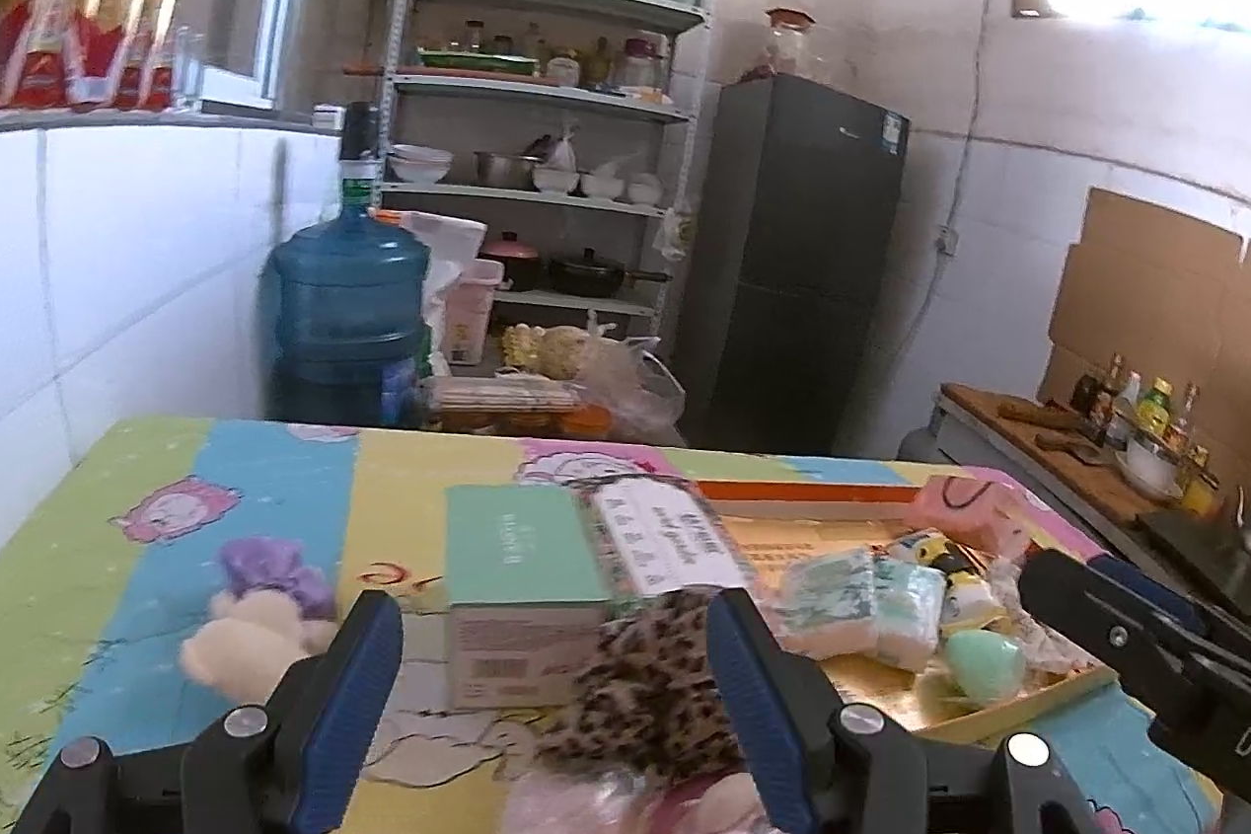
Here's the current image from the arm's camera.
Question: how wide the green box at (523, 579) is?
1: 3cm
2: 6cm
Answer: 2: 6cm

Question: Could you check which is nearer to the camera, the green box at (523, 579) or the orange-rimmed box at (780, 521)?
1: the orange-rimmed box
2: the green box
Answer: 2: the green box

Question: What's the depth of the leopard-print cloth in this frame?
1: 5cm
2: 10cm
3: 21cm
4: 2cm
Answer: 3: 21cm

